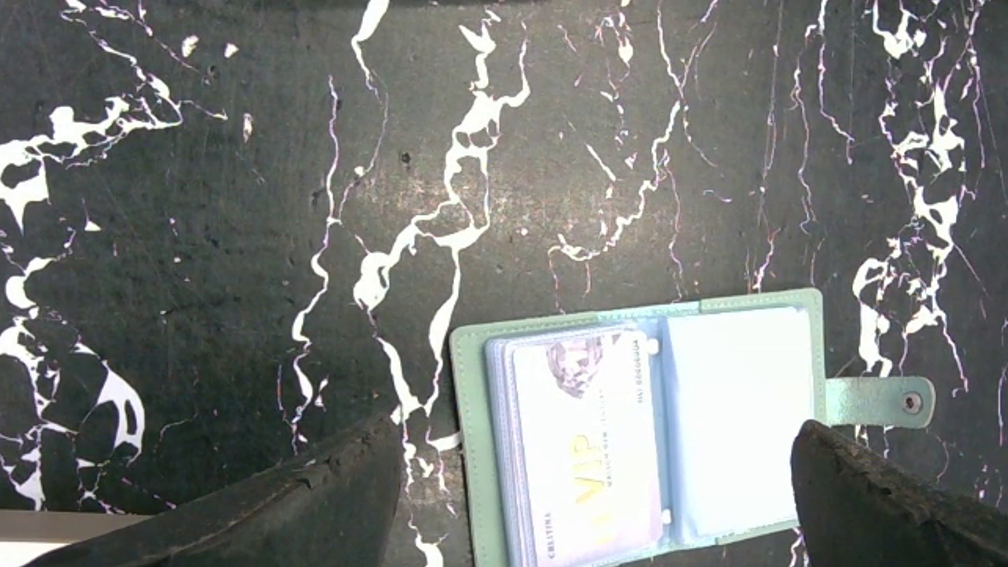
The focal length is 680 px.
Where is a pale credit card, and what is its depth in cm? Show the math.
Position in the image: (581, 374)
Opposite edges: (578, 337), (601, 562)
Apparent size = √((601 - 578)² + (562 - 337)²) = 226 px
True size ≈ 8.8 cm
Depth = focal length × true size / apparent size = 680 × 8.8 / 226 = 26.5 cm
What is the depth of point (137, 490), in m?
0.22
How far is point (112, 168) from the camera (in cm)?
21.1
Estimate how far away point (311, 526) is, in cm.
10.3
